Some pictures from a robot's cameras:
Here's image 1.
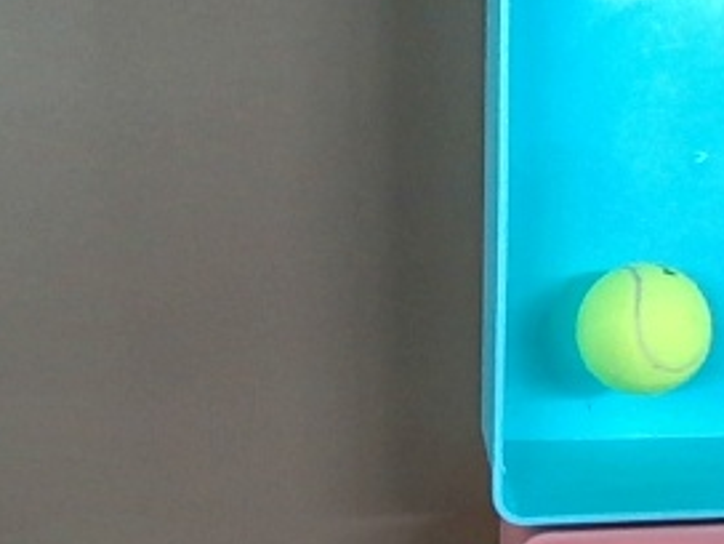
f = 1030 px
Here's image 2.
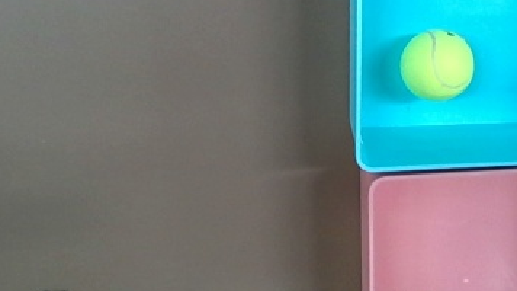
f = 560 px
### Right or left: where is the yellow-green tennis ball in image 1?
right

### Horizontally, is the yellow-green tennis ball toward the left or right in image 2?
right

